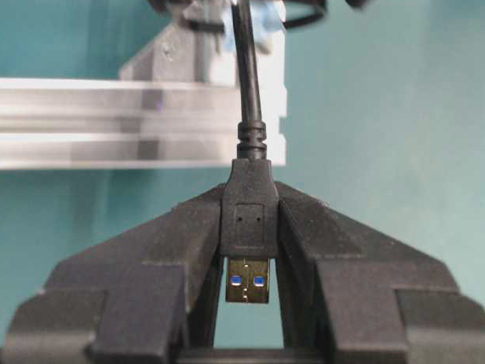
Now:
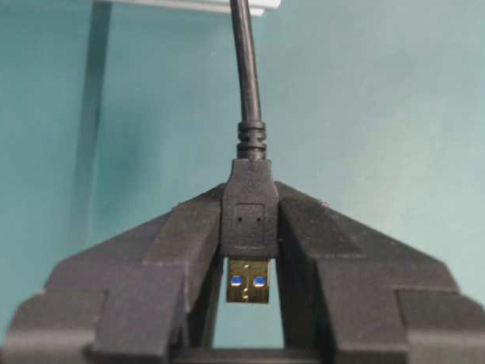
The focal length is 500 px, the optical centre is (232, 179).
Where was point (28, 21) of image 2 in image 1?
[56, 182]
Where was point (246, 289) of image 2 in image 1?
moved
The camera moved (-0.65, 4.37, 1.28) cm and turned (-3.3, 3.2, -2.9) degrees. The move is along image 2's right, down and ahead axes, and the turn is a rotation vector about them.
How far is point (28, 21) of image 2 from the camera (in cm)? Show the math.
Same point in image 1: (56, 182)
Lens distortion: small
With the camera's turn undone = (56, 182) rotated by (3.3, -3.2, 2.9) degrees = (24, 143)
Disparity in y = 143 - 21 = 122 px
Pixels from centre = 143 - 179 = -36 px
Depth = (focal length * move down - pixels from centre * move ahead) / disparity = (500 * 4.37 - (-36) * 1.28) / 122 = (2185 - (-46.08)) / 122 = 2231.08 / 122 = 18.3 cm
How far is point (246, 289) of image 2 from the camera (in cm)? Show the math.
Same point in image 1: it moved, so can't triangulate
Depth ≈ 12.0 cm
